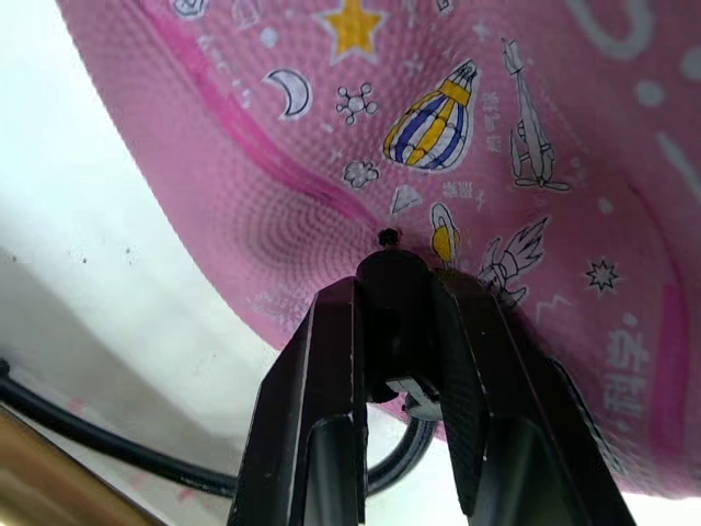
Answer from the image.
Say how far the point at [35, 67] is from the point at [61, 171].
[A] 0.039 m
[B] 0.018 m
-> A
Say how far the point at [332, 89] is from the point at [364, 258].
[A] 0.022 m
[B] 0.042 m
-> B
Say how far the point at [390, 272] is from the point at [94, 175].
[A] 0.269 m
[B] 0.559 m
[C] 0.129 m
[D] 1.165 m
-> C
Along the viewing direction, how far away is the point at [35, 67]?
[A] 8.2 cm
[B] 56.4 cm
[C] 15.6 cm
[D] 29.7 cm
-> C
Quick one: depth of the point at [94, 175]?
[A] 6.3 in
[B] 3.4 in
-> A
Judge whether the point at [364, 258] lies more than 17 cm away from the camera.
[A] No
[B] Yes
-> A
